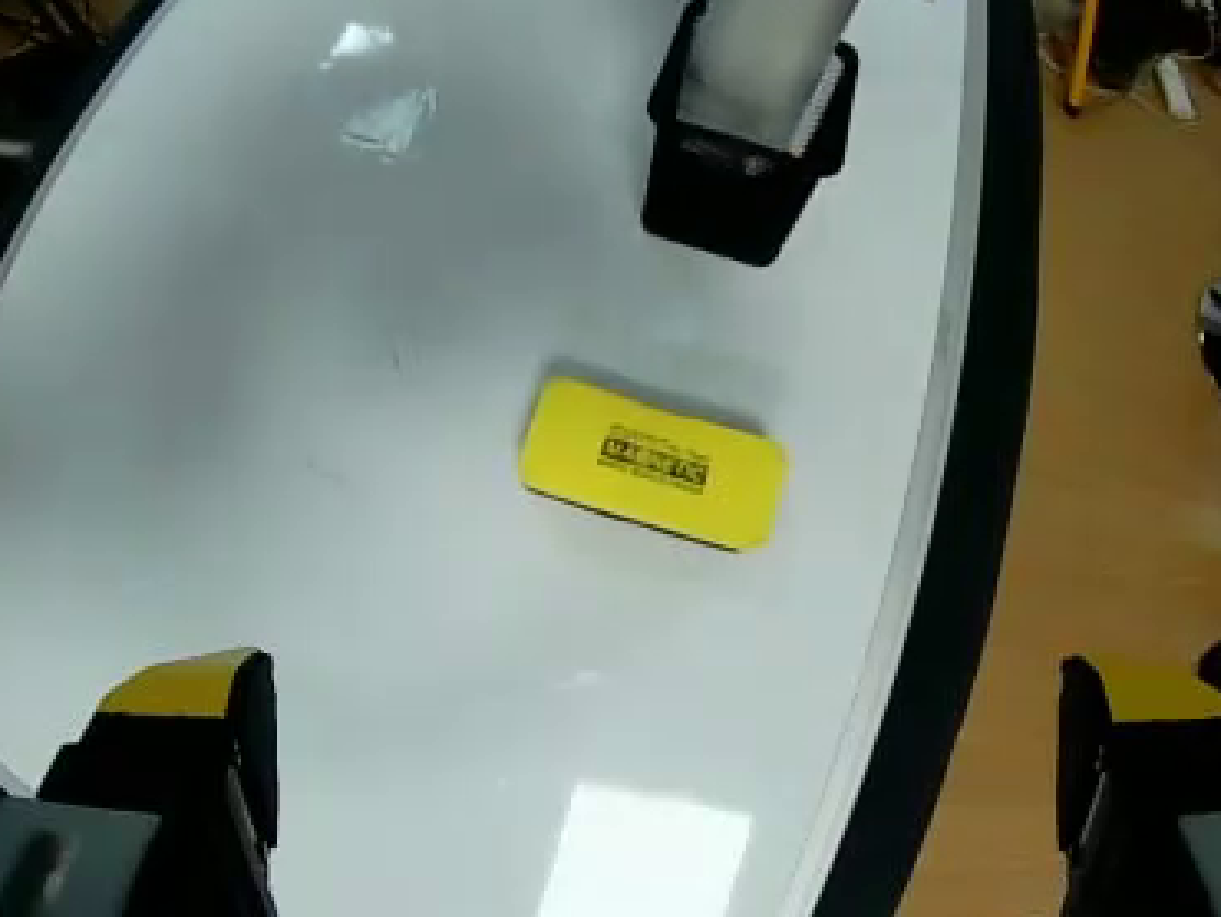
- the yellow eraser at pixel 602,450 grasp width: 4.7 centimetres
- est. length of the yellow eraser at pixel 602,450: 10.9 centimetres
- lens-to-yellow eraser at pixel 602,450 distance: 28.7 centimetres
